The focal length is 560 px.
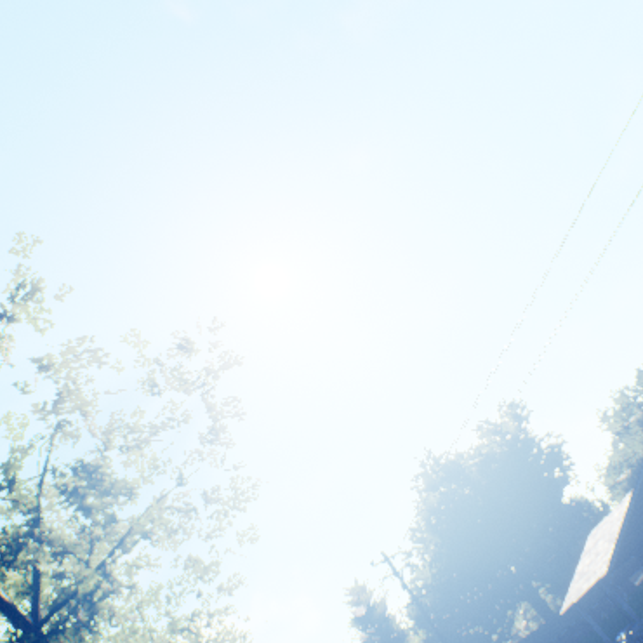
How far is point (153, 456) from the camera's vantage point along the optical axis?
68.1 ft

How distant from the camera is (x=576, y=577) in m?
26.7

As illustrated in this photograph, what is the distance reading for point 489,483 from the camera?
233 feet

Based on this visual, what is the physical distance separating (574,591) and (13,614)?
944 inches

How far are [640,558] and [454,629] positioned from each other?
57.3 metres

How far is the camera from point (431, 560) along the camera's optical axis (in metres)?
69.7

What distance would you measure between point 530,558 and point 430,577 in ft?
45.2

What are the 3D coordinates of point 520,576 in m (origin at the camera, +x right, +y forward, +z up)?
(26.64, 68.80, -34.15)

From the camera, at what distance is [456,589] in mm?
69062

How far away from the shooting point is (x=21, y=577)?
19855 mm

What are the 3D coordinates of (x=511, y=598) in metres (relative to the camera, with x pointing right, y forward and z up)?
(24.51, 65.99, -35.73)

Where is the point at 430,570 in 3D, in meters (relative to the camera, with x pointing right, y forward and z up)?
(14.34, 68.31, -32.74)

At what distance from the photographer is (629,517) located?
71.5 ft

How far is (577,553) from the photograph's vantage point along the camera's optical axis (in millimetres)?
65785

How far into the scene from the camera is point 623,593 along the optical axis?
57.0 meters
